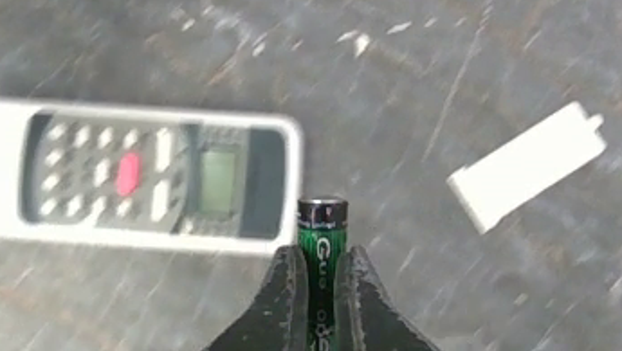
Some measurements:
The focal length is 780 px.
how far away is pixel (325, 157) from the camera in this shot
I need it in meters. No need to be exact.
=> about 0.32m
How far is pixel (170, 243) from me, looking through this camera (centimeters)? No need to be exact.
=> about 30cm
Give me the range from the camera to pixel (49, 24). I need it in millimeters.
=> about 326mm
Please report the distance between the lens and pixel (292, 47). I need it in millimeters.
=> about 324mm
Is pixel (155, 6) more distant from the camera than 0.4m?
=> no
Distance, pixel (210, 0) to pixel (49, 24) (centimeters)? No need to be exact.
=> about 7cm
